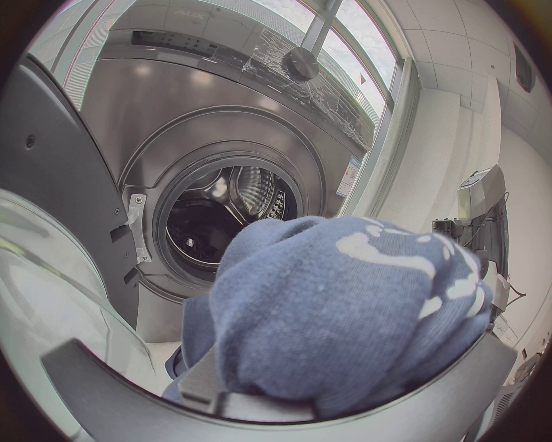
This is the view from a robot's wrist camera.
**Question:** Range to the surface at (183, 289)? Report lengths in cm. Just the number.
**Answer:** 29.6

**Question:** whether the surface at (406, 165) is farther from the viewer than the surface at (342, 166)
**Answer:** yep

**Question:** Of the surface at (407, 196) and the surface at (295, 184), which is a longer way from the camera?
**Answer:** surface at (407, 196)

